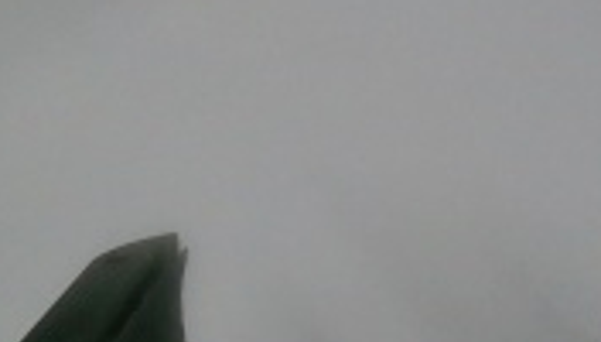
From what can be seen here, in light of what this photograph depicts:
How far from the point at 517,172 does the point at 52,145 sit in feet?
0.495

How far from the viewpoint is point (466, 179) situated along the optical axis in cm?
22.1

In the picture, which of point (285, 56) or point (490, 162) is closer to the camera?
point (490, 162)

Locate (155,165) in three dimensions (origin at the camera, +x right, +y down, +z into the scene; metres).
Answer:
(-0.046, -0.001, 0.240)

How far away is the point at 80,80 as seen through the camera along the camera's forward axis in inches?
10.79

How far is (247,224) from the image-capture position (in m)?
0.220

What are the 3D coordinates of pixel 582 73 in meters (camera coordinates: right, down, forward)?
(0.093, -0.032, 0.246)

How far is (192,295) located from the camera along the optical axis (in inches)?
8.05

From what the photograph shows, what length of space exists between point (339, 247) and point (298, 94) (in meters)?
0.067

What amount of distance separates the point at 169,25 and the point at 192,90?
4.0cm

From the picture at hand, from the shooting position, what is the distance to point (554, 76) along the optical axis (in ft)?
0.807

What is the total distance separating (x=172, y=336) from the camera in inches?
3.59

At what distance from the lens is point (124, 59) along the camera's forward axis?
279mm

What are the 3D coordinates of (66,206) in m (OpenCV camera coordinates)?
(-0.072, 0.012, 0.233)

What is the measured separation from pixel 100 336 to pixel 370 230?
14.4 centimetres

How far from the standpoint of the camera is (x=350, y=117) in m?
0.244

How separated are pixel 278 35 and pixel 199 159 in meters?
0.063

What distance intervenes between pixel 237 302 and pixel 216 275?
0.012 m

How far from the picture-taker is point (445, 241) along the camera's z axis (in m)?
0.207
